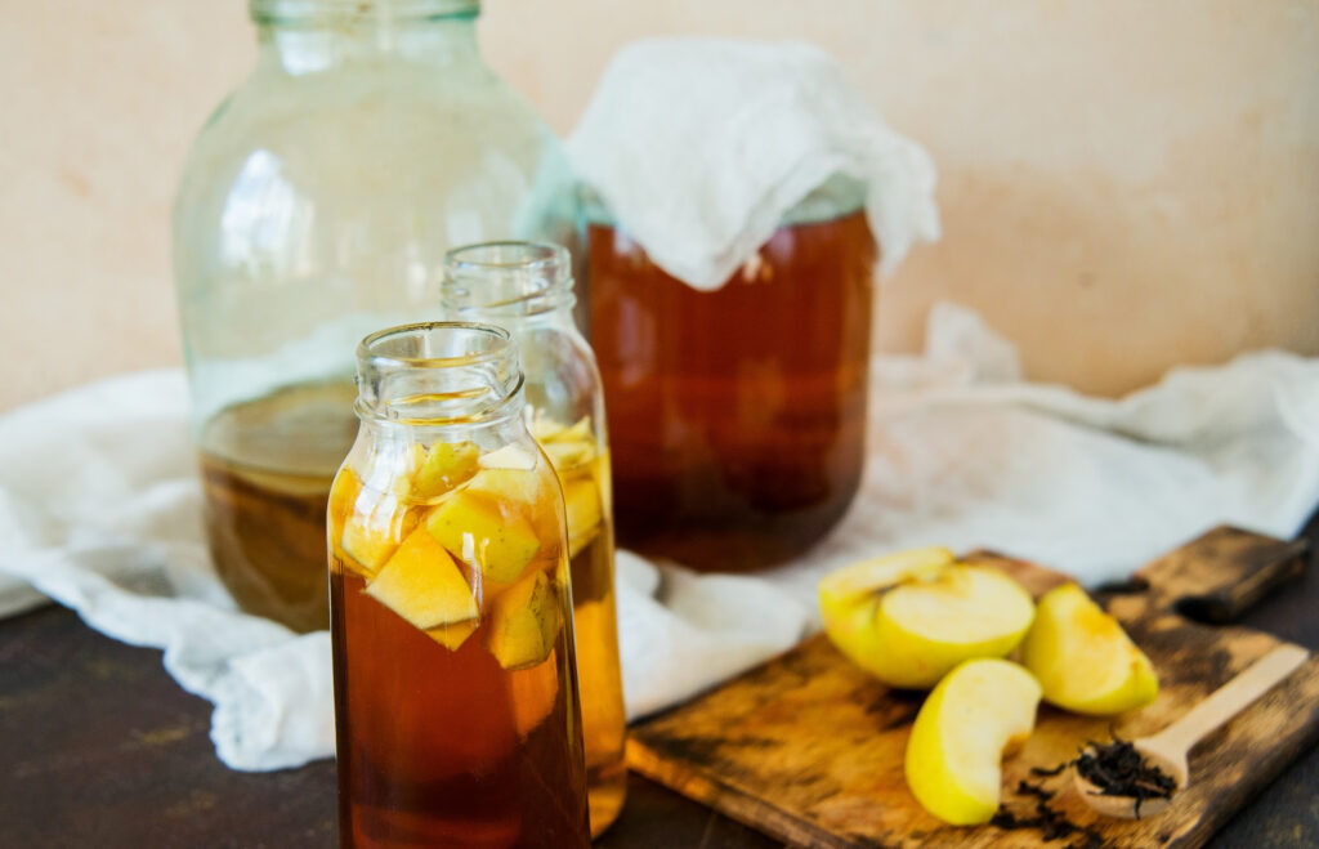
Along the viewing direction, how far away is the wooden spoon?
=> 682 millimeters
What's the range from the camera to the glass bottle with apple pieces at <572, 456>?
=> 647 millimeters
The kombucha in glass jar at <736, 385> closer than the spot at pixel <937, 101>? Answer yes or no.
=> yes
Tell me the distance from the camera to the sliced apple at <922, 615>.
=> 713 millimeters
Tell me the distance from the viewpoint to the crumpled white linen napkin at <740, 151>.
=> 781 millimeters
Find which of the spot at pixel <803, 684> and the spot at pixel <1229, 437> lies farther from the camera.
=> the spot at pixel <1229, 437>
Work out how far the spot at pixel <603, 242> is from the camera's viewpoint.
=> 811 millimeters
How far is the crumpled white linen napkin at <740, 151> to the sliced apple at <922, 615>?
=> 198 millimeters
